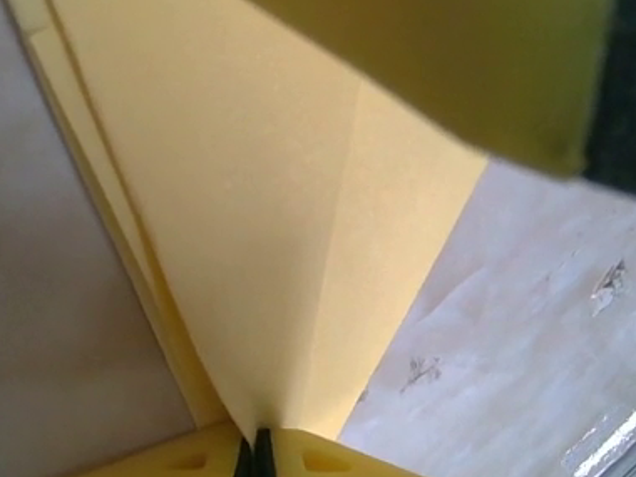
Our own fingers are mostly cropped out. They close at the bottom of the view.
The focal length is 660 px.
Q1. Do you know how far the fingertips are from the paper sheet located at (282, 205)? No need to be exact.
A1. Approximately 4 centimetres.

